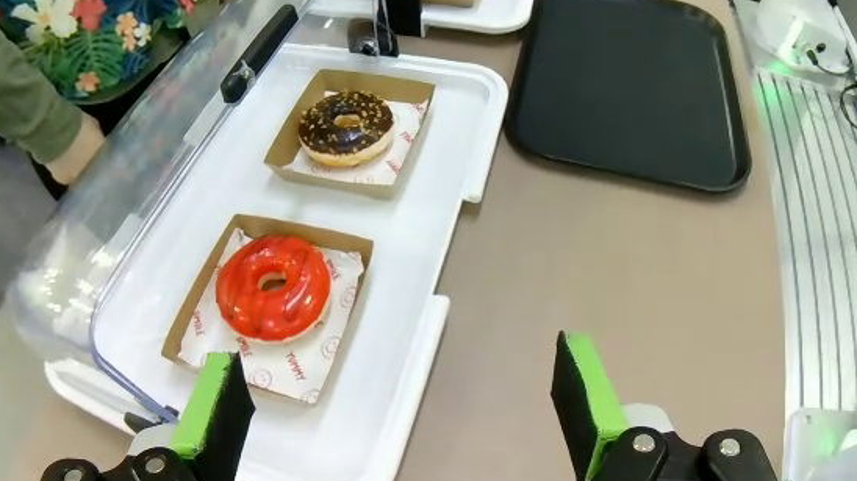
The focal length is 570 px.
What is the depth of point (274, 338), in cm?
41.3
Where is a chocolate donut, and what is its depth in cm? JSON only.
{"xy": [347, 127], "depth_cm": 54.0}
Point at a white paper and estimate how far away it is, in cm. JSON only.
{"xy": [291, 369], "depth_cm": 41.9}
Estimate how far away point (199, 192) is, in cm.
55.4
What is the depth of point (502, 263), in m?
0.46
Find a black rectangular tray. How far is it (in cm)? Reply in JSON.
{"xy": [623, 91], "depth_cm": 58.0}
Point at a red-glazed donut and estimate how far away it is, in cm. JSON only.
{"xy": [279, 314], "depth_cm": 41.6}
